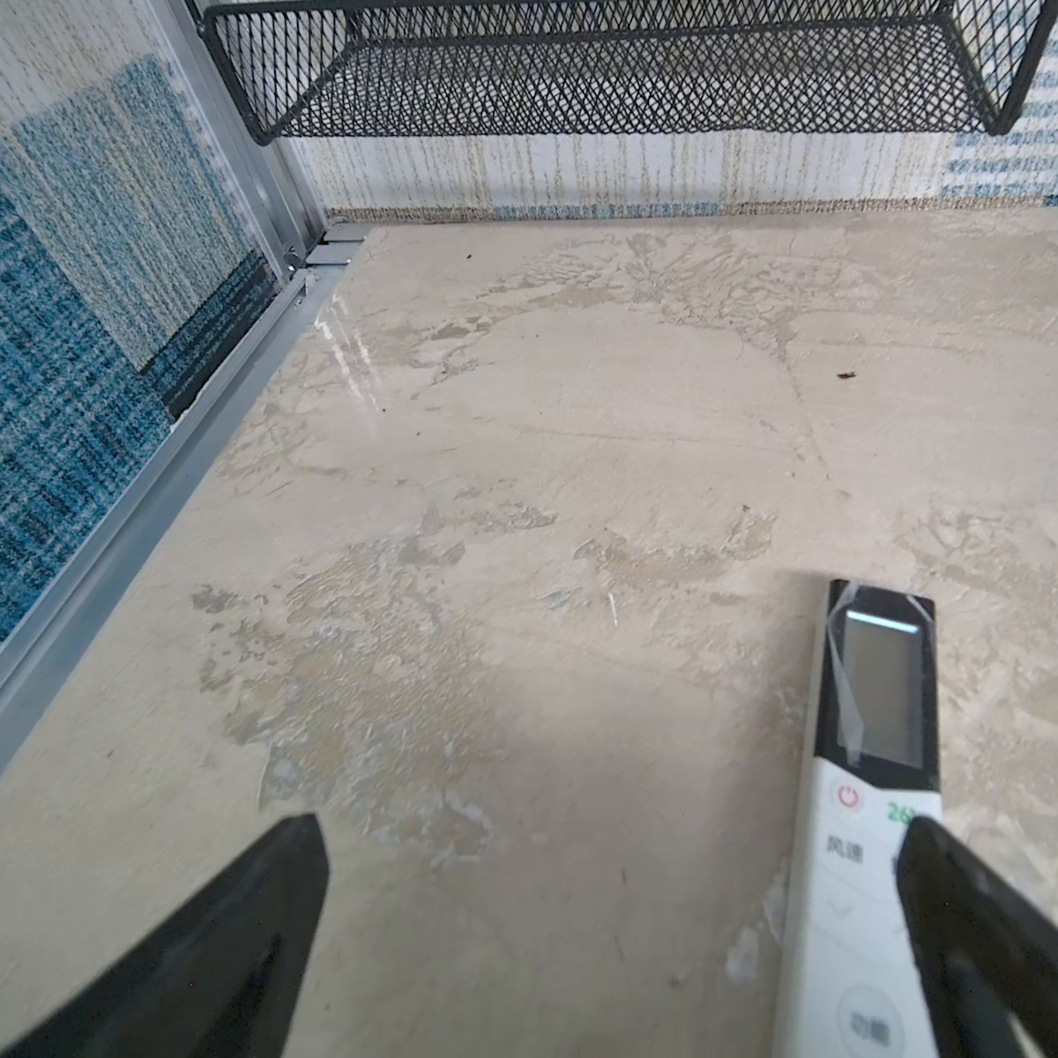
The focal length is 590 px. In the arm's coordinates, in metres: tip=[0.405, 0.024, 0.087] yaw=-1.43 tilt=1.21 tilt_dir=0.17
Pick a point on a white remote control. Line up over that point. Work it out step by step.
White remote control: at (852, 1004)
Where the gripper would land: (618, 938)
Error right in the image ≈ 0.048 m
Error up in the image ≈ -0.015 m
Image right, in the arm's axes = (cos(yaw), sin(yaw)) = (cos(-1.43), sin(-1.43)) = (0.140, -0.990)
Image up, in the arm's axes = (-sin(yaw), cos(yaw)) = (0.990, 0.140)
Move = error right × image right + error up × image up = 0.048 × (0.140, -0.990) + (-0.015) × (0.990, 0.140) = (-0.008, -0.050) m
New position = tip + move = (0.405, 0.024) + (-0.008, -0.050) = (0.397, -0.026) m
Distance to move = √((-0.008)² + (-0.050)²) = 0.051 m
Already lined up (within 0.02 m)? 0.051 ≥ 0.02, so no
